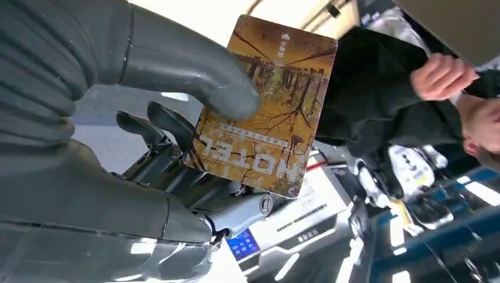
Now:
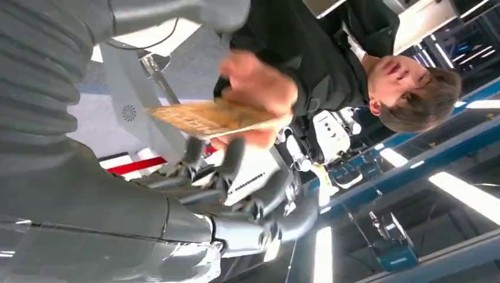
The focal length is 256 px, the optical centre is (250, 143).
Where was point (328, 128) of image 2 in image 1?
[407, 160]
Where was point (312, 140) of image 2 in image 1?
[388, 173]
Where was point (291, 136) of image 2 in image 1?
[364, 168]
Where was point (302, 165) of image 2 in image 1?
[378, 201]
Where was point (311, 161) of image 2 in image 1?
[387, 196]
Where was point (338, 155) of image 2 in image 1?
[421, 191]
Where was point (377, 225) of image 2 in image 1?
[478, 277]
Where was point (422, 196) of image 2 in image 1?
out of view
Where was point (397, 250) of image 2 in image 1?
out of view
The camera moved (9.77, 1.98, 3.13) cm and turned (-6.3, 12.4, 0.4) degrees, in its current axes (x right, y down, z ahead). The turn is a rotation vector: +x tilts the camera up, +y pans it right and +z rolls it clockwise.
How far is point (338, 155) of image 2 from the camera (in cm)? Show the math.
In image 1: (421, 191)
Lens distortion: small
With the camera's turn undone = (421, 191) rotated by (6.3, -12.4, -0.4) degrees = (349, 158)
Parallax in x = 349 − 338 = 11 px
Pixels from centre = 349 − 250 = 99 px
Depth = (focal length × move right − pixels from centre × move ahead) / parallax = (256 × 9.77 − 99 × 3.13) / 11 = (2501.12 − 309.87) / 11 = 2191.25 / 11 = 199.2 cm
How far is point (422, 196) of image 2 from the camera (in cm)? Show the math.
In image 1: out of view, so can't triangulate
Depth by eye ≈ 309.6 cm
